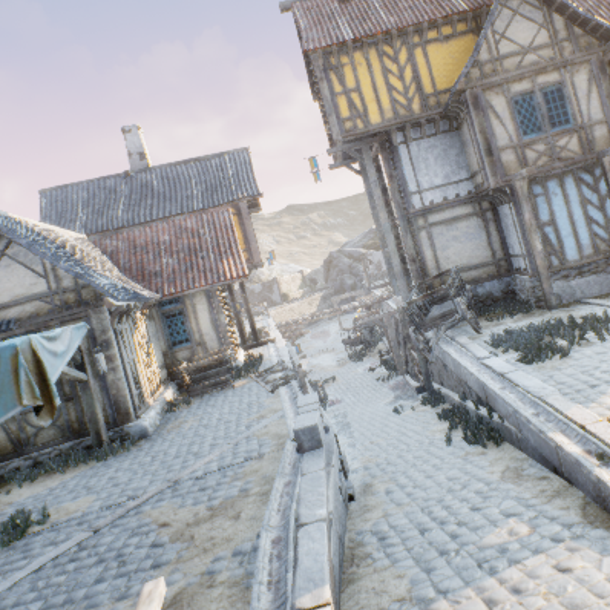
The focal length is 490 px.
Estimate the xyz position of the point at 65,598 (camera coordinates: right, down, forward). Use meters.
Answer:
(-2.74, 3.36, 6.46)

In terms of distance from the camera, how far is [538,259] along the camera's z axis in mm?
13709

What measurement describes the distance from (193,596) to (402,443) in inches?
269

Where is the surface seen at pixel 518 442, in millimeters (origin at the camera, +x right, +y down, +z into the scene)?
(3539, 2212, 8055)

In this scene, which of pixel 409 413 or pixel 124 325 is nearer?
pixel 124 325

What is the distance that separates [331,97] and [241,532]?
530 inches

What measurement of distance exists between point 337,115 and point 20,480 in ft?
42.8

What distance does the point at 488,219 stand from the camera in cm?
1633

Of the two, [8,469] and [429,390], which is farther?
[429,390]

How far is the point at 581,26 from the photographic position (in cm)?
1302

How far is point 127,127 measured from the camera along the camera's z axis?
25.0 m

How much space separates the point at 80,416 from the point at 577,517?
11.4 m

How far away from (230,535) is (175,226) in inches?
590

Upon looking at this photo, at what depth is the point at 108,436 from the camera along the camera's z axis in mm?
12826

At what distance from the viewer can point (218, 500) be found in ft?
25.8

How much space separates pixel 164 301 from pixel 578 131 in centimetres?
1474

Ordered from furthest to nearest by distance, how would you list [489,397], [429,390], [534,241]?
[429,390]
[534,241]
[489,397]

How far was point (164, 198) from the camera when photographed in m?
23.8

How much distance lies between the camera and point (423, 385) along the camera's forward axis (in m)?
18.9

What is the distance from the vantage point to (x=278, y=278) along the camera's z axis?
186ft

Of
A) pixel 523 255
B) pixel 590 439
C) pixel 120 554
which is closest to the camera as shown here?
pixel 590 439

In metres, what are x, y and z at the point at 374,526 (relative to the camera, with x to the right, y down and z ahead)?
(1.00, 3.00, 7.08)

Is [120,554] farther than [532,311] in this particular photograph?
No
